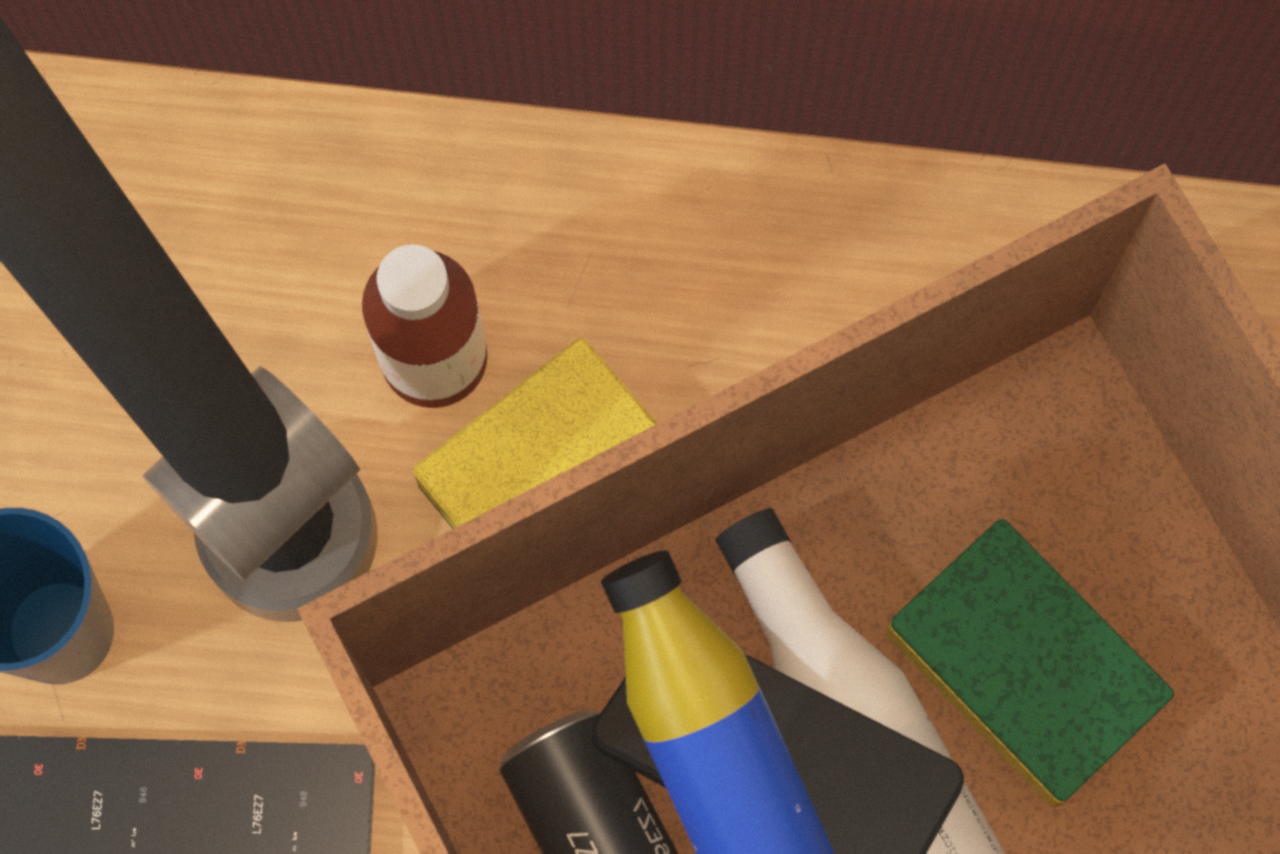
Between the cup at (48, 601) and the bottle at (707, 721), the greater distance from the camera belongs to the cup.
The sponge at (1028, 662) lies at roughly 114 centimetres from the camera.
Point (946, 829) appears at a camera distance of 110 centimetres.
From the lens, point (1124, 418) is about 120 centimetres away.
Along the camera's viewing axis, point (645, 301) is 122 centimetres out.
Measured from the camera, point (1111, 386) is 121 centimetres away.
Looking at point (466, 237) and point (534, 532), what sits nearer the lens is point (534, 532).
